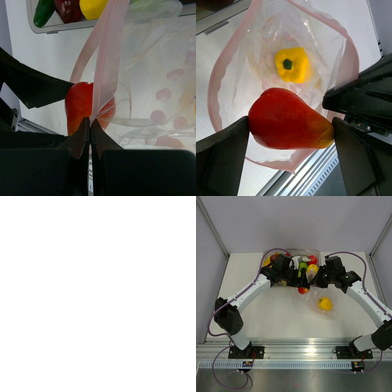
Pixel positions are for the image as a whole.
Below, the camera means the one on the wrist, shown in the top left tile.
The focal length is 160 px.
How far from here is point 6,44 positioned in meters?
0.67

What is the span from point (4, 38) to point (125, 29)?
0.57m

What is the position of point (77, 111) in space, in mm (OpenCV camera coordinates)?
(-22, 14, 168)

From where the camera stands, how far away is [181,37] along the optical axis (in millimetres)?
282

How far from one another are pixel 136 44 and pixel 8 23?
56.5 centimetres

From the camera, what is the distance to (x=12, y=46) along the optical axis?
65.2 centimetres

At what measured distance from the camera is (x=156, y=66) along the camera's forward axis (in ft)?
1.04

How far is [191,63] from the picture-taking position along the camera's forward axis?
0.28 metres

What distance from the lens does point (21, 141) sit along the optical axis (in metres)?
0.11

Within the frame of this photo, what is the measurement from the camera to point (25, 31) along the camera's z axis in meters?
0.57

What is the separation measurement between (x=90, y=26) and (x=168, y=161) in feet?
1.01

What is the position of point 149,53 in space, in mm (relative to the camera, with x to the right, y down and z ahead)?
(102, -88, 319)

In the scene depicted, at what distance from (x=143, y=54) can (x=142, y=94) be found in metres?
0.08

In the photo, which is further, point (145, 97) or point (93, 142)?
point (145, 97)

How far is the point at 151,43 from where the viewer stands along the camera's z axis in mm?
310

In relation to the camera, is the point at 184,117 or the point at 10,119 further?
the point at 184,117

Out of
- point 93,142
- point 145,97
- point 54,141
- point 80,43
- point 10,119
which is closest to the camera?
point 93,142
